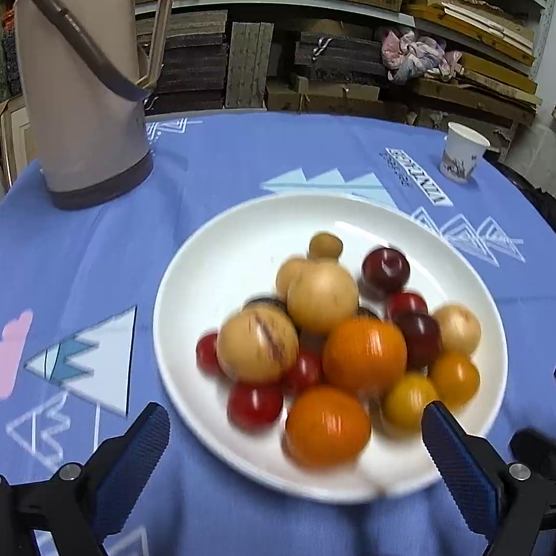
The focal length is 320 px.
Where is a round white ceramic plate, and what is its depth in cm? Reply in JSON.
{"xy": [230, 262], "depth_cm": 25.6}
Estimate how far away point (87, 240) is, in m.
0.282
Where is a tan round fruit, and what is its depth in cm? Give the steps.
Pixel: (258, 339)
Opposite edges: (216, 343), (298, 343)
Size in pixels = 298 - 216 = 82 px
Real size ~ 4.2 cm
Depth = focal length * real size / size in pixels = 320 * 4.2 / 82 = 16.4 cm
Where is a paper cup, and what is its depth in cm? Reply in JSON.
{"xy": [466, 145], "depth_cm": 38.4}
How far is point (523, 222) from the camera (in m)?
0.394
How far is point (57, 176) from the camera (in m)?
0.281
